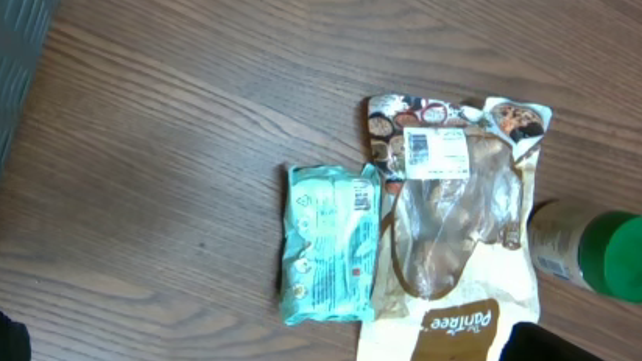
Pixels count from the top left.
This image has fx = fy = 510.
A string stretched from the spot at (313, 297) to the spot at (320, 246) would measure four centimetres.
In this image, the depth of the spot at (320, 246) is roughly thirty-eight centimetres.
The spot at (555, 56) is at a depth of forty-six centimetres.
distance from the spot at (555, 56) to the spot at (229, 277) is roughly thirty-four centimetres
